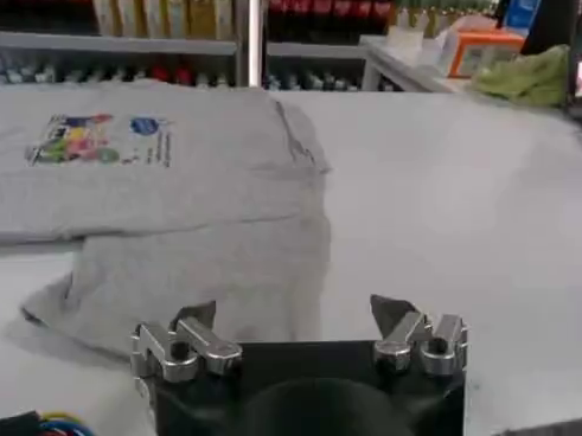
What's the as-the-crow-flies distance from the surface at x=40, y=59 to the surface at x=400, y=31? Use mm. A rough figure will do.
About 1241 millimeters
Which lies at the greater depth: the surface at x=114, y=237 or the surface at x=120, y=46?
The surface at x=120, y=46
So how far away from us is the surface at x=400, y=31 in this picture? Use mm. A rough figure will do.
About 1141 millimeters
